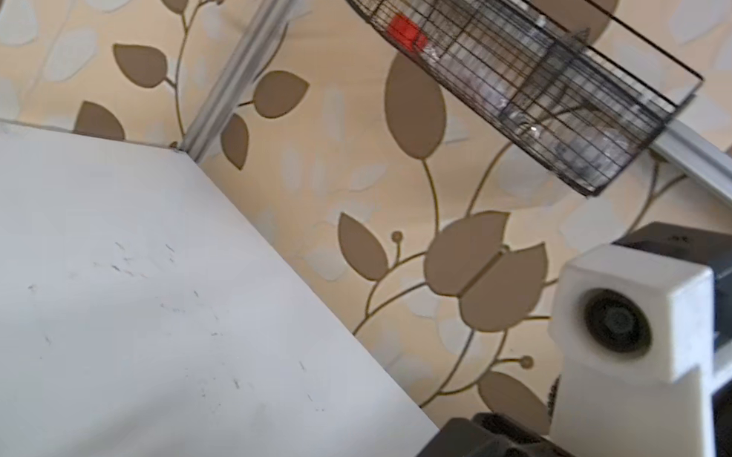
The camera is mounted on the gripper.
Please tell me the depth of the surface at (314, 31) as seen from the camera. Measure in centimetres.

78.4

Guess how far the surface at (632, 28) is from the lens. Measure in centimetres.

66.3

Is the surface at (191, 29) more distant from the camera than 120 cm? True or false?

false

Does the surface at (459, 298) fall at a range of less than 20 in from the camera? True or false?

false

